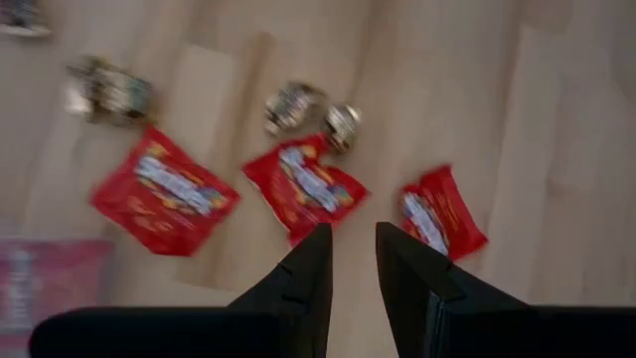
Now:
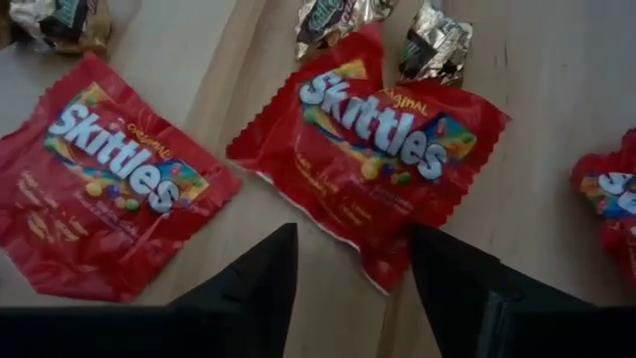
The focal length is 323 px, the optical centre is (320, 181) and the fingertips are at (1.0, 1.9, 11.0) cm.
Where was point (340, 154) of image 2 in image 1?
[290, 188]
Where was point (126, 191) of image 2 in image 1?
[186, 205]
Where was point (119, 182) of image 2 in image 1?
[182, 201]
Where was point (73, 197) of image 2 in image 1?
[160, 209]
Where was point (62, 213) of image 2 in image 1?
[156, 217]
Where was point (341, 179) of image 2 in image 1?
[288, 199]
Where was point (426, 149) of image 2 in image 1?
[329, 197]
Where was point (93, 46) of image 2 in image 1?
[151, 120]
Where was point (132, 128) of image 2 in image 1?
[183, 171]
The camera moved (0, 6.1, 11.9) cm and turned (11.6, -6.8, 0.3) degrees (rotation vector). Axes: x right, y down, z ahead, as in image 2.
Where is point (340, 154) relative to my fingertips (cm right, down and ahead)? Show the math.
Same point in image 1: (290, 188)
Lens distortion: small
Without the rotation = (290, 188) rotated by (-11.6, 6.8, -0.3) degrees = (328, 255)
Parallax in y = 255 - 154 = 101 px
Pixels from centre = 255 - 181 = 74 px
Depth = (focal length * move down - pixels from centre * move ahead) / parallax = (323 * 6.1 - 74 * 11.9) / 101 = (1970.3 - 880.6) / 101 = 1089.7 / 101 = 10.8 cm
Right of the camera = (x - centre x) * depth / focal length = (340 - 320) * 10.8 / 323 = 0.7 cm
Down from the camera = (y - centre y) * depth / focal length = (154 - 181) * 10.8 / 323 = -0.9 cm
Offset = (right, down, depth) - fingertips = (0.7, -0.9, 10.8) - (1.0, 1.9, 11.0) = (-0.3, -2.8, -0.2) cm
If I closed now, would that point be between the fingertips? no
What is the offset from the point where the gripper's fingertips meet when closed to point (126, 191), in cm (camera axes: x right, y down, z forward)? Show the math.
Same point in image 1: (186, 205)
Lens distortion: small
Without the rotation = (186, 205) rotated by (-11.6, 6.8, -0.3) degrees = (226, 271)
Parallax in x = 226 - 126 = 100 px
Pixels from centre = 226 - 320 = -94 px
Depth = (focal length * move right - pixels from centre * move ahead) / parallax = (323 * 0 - (-94) * 11.9) / 100 = (0 - (-1118.6)) / 100 = 1118.6 / 100 = 11.2 cm
Right of the camera = (x - centre x) * depth / focal length = (126 - 320) * 11.2 / 323 = -6.7 cm
Down from the camera = (y - centre y) * depth / focal length = (191 - 181) * 11.2 / 323 = 0.3 cm
Offset = (right, down, depth) - fingertips = (-6.7, 0.3, 11.2) - (1.0, 1.9, 11.0) = (-7.7, -1.6, 0.2) cm
If I closed now, would that point be between the fingertips? no
